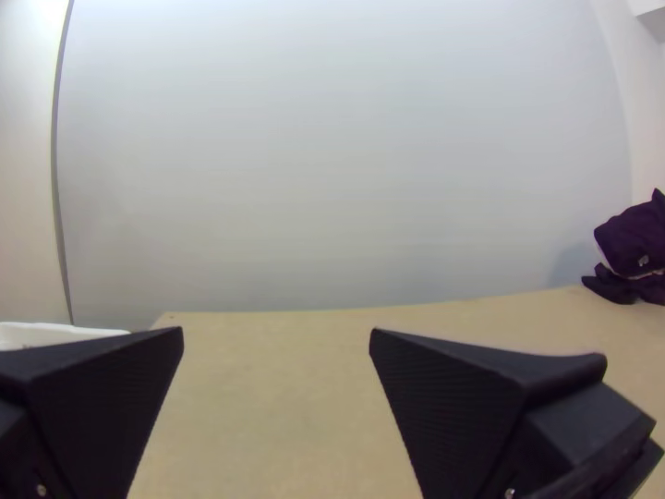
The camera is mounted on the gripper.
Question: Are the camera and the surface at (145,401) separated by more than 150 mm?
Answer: nope

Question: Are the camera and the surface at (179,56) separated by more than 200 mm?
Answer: yep

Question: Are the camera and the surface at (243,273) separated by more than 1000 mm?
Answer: nope

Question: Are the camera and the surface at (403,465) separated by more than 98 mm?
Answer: yep

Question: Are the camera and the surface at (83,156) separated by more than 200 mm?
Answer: yep

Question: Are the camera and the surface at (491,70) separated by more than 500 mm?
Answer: yep

